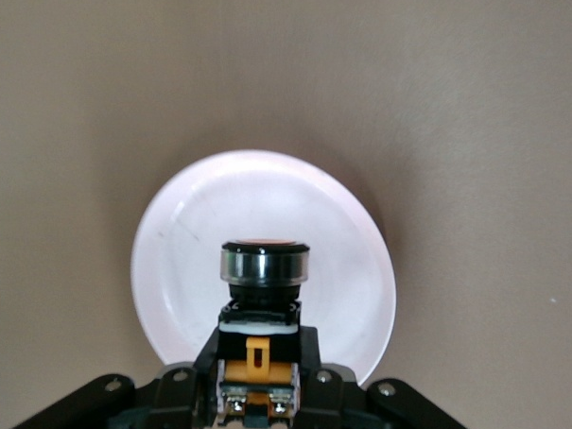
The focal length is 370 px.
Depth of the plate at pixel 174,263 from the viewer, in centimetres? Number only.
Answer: 27.3
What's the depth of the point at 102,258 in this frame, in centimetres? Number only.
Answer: 29.7
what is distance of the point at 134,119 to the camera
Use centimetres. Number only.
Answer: 27.2
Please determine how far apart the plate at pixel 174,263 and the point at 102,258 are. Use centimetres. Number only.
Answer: 7.0
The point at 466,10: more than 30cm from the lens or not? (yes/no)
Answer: no
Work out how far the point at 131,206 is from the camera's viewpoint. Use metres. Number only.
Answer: 0.283
